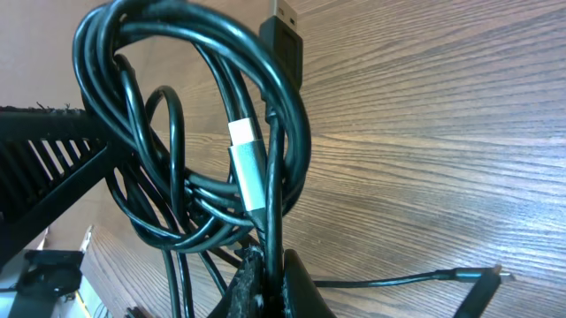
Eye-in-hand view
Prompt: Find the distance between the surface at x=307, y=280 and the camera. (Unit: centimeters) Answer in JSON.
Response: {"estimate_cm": 7}

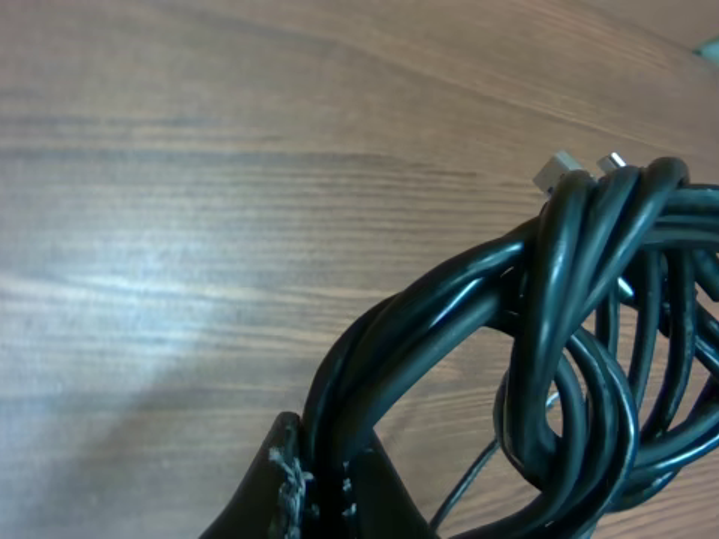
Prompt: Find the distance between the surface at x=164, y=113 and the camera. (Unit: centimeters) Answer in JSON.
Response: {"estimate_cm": 34}

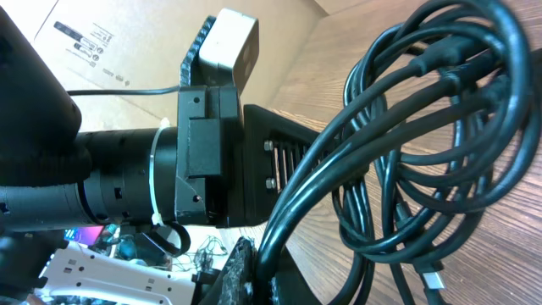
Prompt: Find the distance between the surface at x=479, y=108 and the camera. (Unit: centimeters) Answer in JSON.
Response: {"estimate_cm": 10}

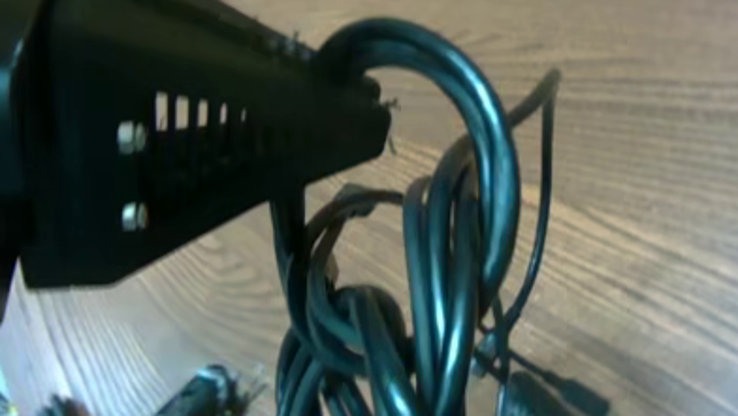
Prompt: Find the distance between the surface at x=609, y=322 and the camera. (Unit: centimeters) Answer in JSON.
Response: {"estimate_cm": 35}

